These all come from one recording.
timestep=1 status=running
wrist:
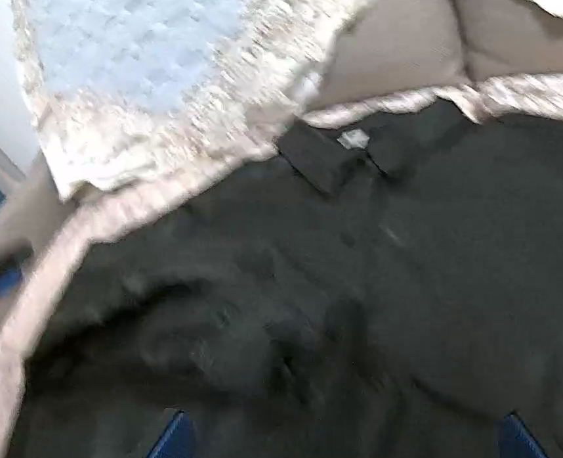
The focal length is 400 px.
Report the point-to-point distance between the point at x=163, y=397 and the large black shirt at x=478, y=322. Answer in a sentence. It's about 22.0 centimetres.
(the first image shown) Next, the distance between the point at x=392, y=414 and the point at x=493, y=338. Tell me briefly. Just about 7.0 centimetres.
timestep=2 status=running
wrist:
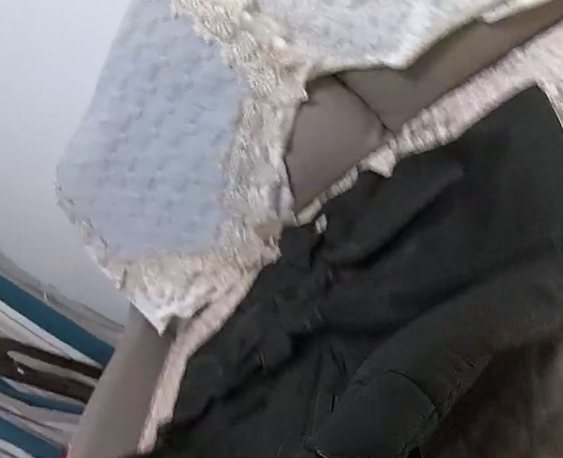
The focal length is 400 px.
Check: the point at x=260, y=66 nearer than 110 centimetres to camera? Yes
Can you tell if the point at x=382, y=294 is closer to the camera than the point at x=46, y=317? Yes
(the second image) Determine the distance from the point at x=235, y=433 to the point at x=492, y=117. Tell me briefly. Straight line: 40.6 centimetres.
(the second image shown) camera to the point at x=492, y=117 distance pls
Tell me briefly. Roughly 32.7 centimetres from the viewpoint.
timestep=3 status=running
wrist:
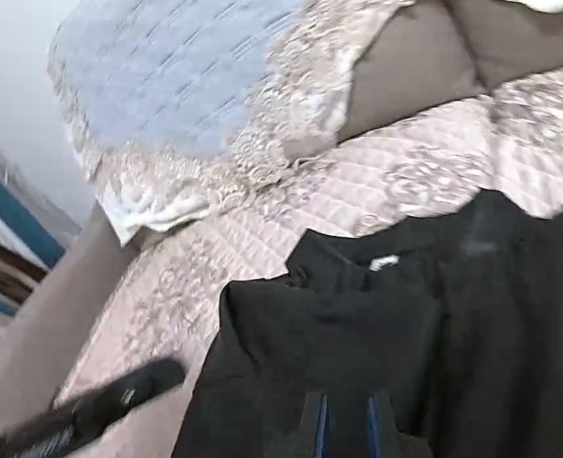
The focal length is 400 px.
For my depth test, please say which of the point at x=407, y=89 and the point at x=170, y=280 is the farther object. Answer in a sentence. The point at x=170, y=280 is deeper.
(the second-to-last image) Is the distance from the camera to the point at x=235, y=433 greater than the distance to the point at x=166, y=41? No
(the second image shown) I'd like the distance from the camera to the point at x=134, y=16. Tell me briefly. Roughly 62.2 centimetres.
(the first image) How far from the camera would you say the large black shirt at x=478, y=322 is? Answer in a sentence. It's 20.5 centimetres away.
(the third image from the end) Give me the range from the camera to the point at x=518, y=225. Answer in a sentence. I'd estimate 24.9 centimetres.
